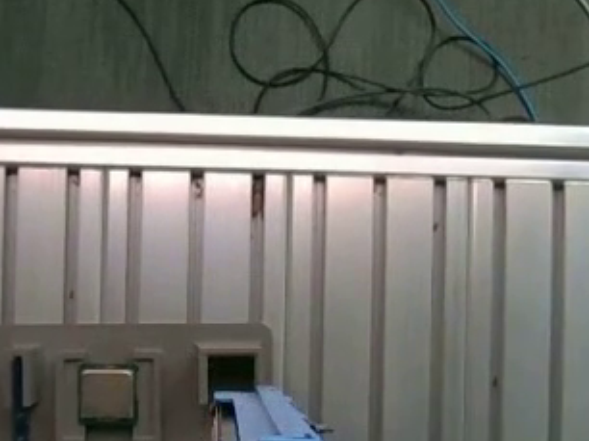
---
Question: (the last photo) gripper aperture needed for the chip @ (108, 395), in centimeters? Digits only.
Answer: 3.4

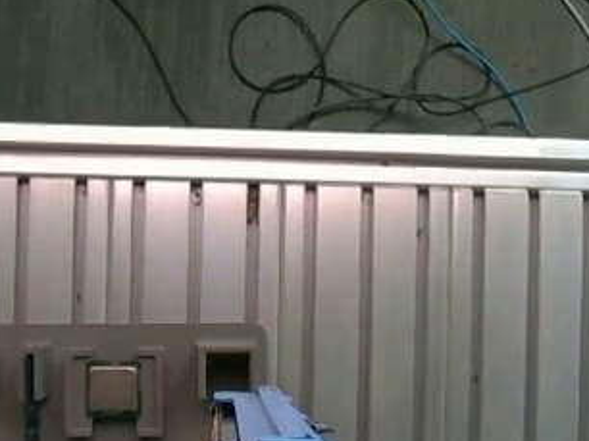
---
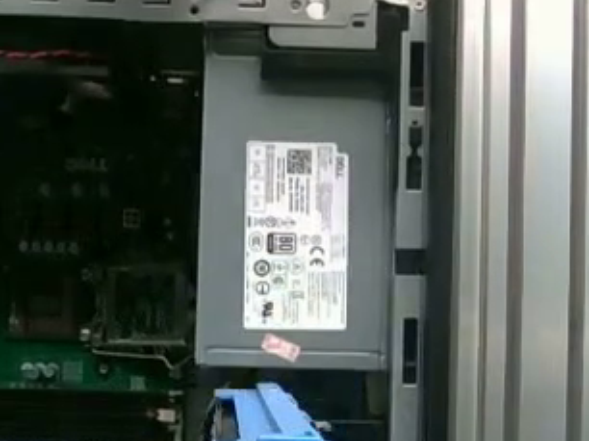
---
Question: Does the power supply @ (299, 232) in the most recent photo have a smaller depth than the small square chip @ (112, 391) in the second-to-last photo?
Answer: Yes.

